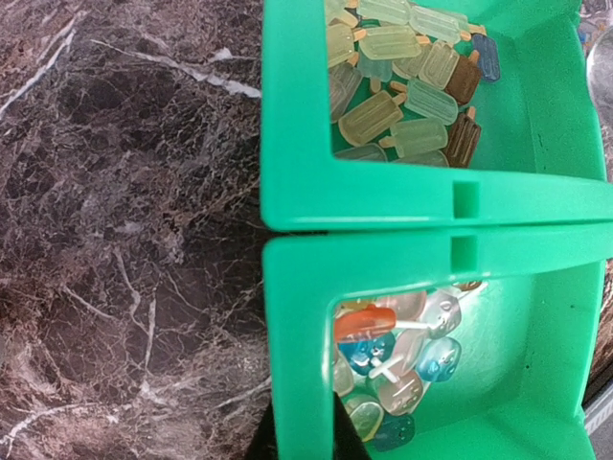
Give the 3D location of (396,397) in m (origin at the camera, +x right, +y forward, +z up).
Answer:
(0.045, 0.132, -0.075)

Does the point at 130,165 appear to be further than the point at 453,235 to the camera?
Yes

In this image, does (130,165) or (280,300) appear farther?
(130,165)

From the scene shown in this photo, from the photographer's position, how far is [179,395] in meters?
0.17

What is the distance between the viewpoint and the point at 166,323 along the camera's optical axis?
165mm

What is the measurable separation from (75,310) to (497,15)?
288 millimetres

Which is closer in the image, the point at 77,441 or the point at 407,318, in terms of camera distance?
the point at 407,318

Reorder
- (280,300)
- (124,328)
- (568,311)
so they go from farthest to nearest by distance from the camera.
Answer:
(124,328) > (568,311) > (280,300)

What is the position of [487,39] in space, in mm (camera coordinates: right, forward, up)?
(102, 136, 103)

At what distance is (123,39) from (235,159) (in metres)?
0.09

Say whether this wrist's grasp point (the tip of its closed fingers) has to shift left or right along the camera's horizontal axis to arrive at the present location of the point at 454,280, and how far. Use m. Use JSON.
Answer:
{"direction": "right", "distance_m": 0.026}

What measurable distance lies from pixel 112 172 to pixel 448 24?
0.19 metres

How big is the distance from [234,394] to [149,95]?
6.75 inches

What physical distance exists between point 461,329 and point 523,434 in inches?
3.11

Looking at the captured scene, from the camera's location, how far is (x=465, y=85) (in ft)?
0.44

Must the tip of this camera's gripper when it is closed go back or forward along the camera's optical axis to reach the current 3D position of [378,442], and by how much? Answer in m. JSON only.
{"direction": "forward", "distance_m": 0.039}

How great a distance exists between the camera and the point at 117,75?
14.1 cm

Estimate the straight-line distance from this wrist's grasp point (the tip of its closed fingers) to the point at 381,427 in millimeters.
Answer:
64

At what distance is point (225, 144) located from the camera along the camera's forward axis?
0.504ft

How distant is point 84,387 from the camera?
0.17 meters

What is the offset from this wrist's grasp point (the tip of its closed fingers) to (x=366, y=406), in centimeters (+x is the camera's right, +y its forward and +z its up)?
(2.7, 3.6, -2.3)

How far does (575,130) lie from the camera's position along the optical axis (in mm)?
120

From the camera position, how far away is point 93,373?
0.540 ft

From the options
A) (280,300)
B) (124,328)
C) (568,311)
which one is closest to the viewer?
(280,300)

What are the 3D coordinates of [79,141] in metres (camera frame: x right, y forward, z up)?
(-0.116, 0.144, 0.048)

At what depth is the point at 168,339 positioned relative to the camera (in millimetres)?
166

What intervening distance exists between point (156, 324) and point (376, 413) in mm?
122
